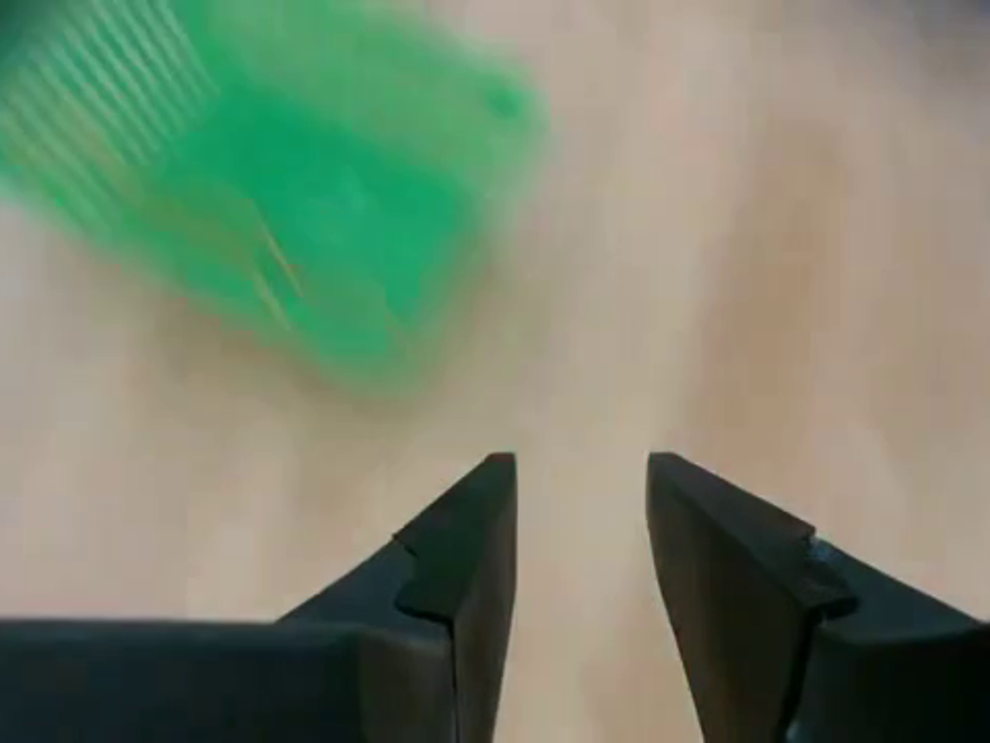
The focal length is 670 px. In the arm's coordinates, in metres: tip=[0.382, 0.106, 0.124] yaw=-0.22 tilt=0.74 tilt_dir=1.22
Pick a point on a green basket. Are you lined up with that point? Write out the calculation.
Green basket: pixel (277, 143)
Spot straight below the gripper: (509, 573)
Error right in the image ≈ -0.096 m
Error up in the image ≈ 0.163 m
Image right, in the arm's axes = (cos(yaw), sin(yaw)) = (cos(-0.22), sin(-0.22)) = (0.976, -0.218)
Image up, in the arm's axes = (-sin(yaw), cos(yaw)) = (0.218, 0.976)
Move = error right × image right + error up × image up = -0.096 × (0.976, -0.218) + 0.163 × (0.218, 0.976) = (-0.058, 0.180) m
Goal = tip + move = (0.382, 0.106) + (-0.058, 0.180) = (0.324, 0.286) m
Length of the move = √((-0.058)² + 0.180²) = 0.189 m
Lined up (within 0.02 m)? 0.189 ≥ 0.02, so no
